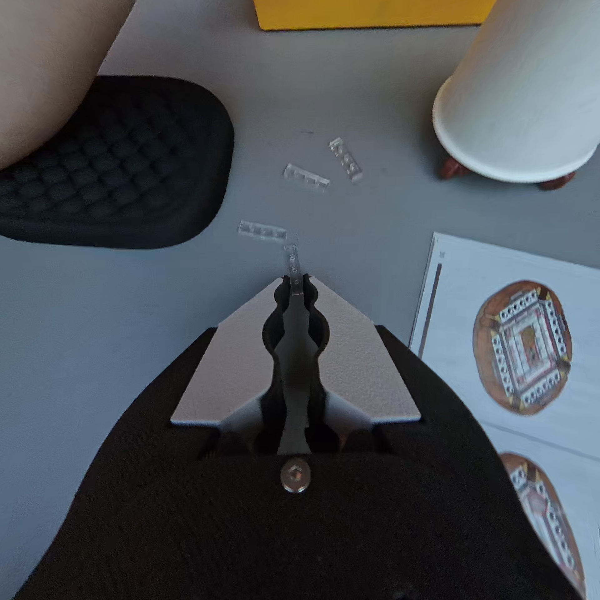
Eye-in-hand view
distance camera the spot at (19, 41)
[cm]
9.9 centimeters.
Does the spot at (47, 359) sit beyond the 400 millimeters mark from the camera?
No.
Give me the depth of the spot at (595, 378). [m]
0.132 meters.
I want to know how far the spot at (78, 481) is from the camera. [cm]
14.0 centimeters.
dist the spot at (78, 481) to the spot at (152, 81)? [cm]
25.5 centimeters.
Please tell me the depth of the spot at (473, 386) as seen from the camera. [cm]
13.5 centimeters.
